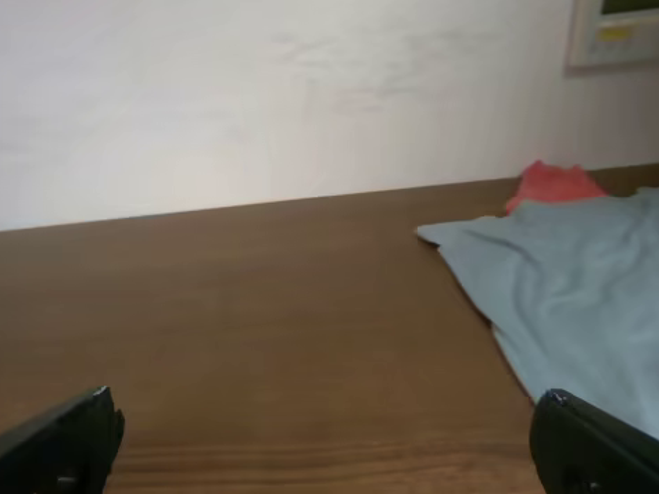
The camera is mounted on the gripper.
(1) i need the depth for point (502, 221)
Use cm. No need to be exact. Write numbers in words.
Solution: forty-eight centimetres
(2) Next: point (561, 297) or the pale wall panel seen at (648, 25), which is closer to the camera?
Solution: point (561, 297)
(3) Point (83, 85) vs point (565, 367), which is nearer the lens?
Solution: point (565, 367)
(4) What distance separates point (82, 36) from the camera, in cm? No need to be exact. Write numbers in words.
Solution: fifty-two centimetres
